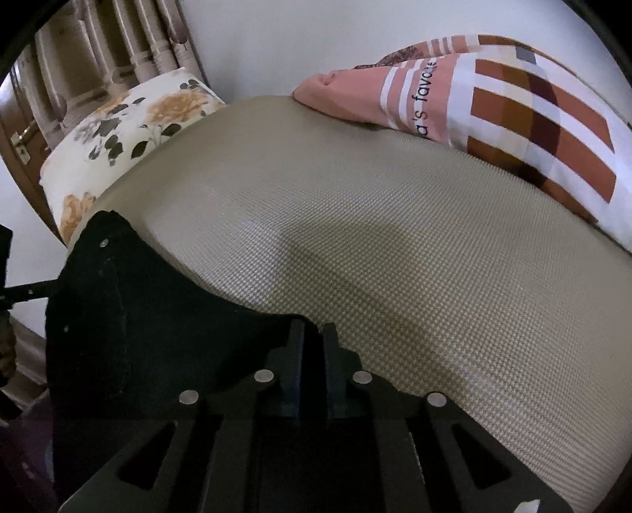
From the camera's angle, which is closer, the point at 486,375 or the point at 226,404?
the point at 226,404

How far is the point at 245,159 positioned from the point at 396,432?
12.81 inches

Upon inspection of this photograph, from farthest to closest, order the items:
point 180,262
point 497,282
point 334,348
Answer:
point 180,262, point 497,282, point 334,348

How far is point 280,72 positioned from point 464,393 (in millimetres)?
726

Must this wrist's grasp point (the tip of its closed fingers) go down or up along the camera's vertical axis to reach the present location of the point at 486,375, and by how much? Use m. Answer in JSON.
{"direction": "down", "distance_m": 0.022}

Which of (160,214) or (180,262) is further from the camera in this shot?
(160,214)

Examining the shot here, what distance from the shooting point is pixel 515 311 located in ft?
0.36

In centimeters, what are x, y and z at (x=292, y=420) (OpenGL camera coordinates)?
(-0.7, -4.6, -6.2)

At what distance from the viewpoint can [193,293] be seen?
159 mm

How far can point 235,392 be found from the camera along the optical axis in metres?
0.07

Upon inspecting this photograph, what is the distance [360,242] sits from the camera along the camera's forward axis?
16.7 cm

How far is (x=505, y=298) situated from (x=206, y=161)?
0.40 m

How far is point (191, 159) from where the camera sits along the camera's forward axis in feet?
1.15

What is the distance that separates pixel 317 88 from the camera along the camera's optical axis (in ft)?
1.02

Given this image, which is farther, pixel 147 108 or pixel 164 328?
pixel 147 108

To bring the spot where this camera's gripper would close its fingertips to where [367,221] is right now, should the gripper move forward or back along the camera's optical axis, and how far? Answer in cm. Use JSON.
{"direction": "forward", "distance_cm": 4.9}

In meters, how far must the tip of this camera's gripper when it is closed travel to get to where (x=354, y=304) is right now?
0.03

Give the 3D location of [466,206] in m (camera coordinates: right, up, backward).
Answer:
(0.123, 0.049, -0.165)

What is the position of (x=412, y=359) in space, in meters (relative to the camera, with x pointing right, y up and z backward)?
(0.051, -0.048, -0.113)

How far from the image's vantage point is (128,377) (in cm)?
12.0

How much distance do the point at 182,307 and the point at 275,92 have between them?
0.67m

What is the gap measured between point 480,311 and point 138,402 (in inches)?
8.91

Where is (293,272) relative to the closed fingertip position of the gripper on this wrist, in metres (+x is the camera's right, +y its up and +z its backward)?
(-0.016, 0.033, -0.035)

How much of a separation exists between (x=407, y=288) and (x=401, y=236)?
4.2 centimetres

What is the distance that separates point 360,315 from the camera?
13.6 centimetres

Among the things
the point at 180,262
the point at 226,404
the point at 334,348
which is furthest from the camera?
the point at 180,262

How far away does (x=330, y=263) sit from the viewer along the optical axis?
6.38 inches
